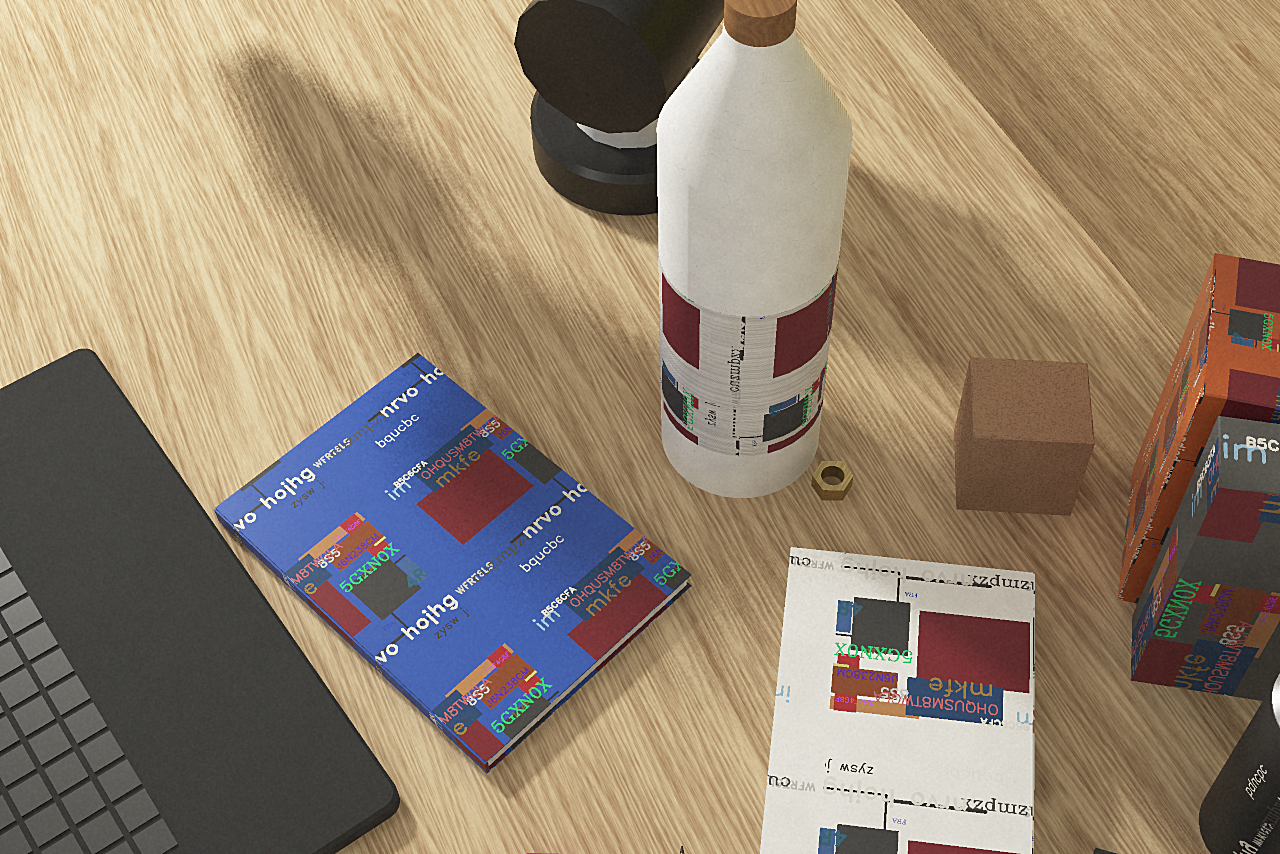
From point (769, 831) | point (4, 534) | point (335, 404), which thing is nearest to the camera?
point (769, 831)

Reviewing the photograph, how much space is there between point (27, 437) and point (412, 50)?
0.374 m

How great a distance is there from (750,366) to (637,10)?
23.2 centimetres

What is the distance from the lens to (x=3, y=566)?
903mm

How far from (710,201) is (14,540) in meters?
0.428

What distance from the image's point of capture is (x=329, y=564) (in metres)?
0.901

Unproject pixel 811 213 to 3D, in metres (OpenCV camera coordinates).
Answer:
(0.076, -0.095, 0.762)

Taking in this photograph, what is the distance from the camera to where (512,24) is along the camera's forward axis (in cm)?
116.2

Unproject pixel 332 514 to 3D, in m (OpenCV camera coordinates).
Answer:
(-0.164, 0.047, 0.919)

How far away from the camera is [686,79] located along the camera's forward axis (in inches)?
29.90

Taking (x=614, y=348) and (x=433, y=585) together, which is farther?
(x=614, y=348)

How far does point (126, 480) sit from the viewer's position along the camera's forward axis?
36.79 inches

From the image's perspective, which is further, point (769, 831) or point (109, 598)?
point (109, 598)

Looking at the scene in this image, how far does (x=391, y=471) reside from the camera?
93.4 centimetres

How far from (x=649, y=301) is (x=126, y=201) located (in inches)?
13.29

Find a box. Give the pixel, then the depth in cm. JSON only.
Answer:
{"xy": [1200, 392], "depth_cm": 75.1}

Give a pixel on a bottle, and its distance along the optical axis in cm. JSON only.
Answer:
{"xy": [748, 254], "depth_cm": 77.3}

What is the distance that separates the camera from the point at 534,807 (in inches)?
32.75

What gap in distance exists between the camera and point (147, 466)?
940 mm
